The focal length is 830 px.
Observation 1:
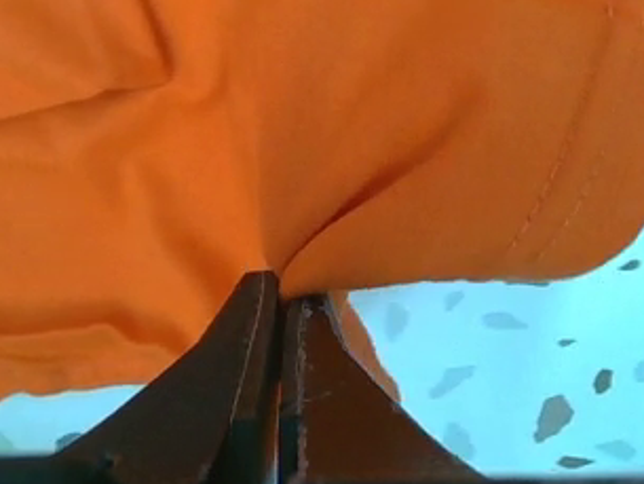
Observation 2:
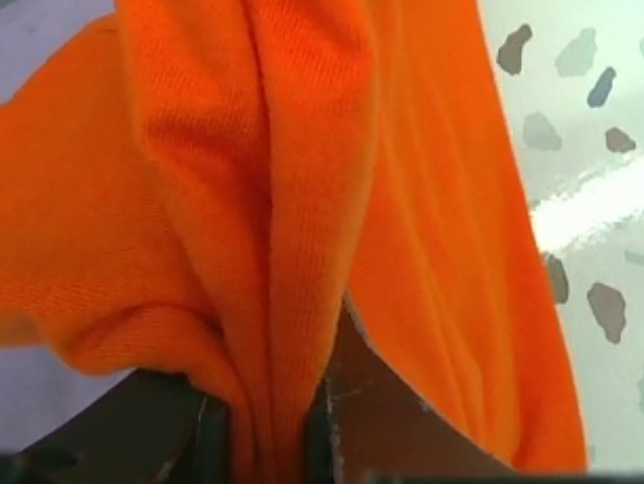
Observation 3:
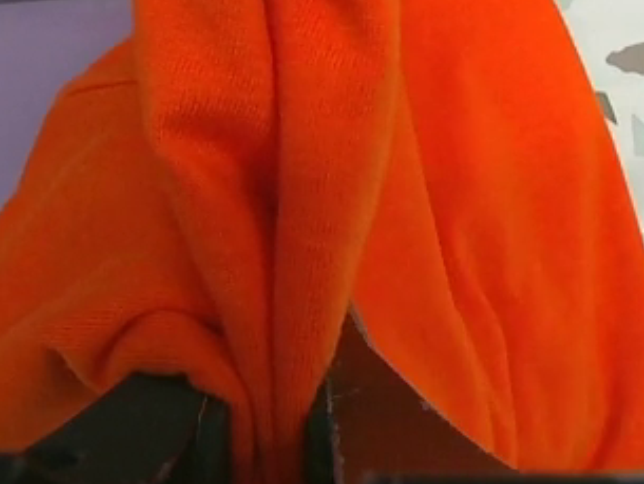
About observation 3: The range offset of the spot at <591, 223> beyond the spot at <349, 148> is 0.139 m.
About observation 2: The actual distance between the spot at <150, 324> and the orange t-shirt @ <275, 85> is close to 0.033 m.
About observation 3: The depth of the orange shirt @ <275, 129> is 0.093 m.
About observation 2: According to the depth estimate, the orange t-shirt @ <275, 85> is 0.089 m from the camera.
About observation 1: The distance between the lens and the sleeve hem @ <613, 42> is 0.170 m.
